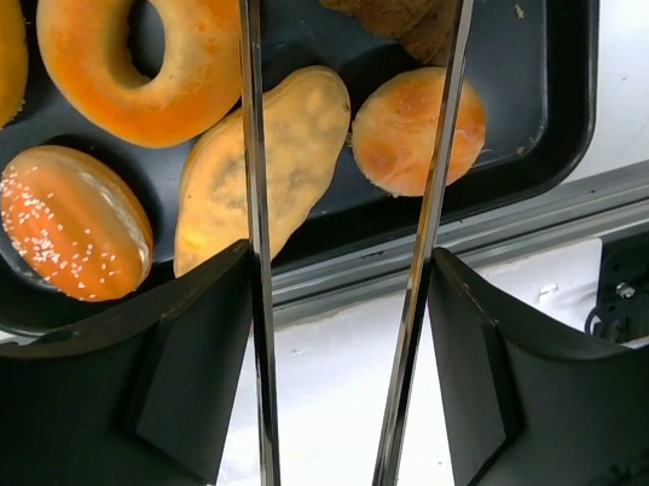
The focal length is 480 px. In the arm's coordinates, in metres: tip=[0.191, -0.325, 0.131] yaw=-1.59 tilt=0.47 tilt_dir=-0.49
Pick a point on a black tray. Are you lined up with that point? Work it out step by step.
Black tray: at (532, 39)
Spot straight below the gripper: (307, 159)
Offset right in the image ≈ 0.126 m
Offset up in the image ≈ 0.046 m
Image right, in the arm's axes = (cos(yaw), sin(yaw)) = (cos(-1.59), sin(-1.59)) = (-0.019, -1.000)
Image up, in the arm's axes = (-sin(yaw), cos(yaw)) = (1.000, -0.019)
Move = offset right × image right + offset up × image up = 0.126 × (-0.019, -1.000) + 0.046 × (1.000, -0.019) = (0.044, -0.127) m
New position = tip + move = (0.191, -0.325) + (0.044, -0.127) = (0.235, -0.452) m
Length of the move = √(0.044² + (-0.127)²) = 0.134 m
Lined up (within 0.02 m)? 0.134 ≥ 0.02, so no
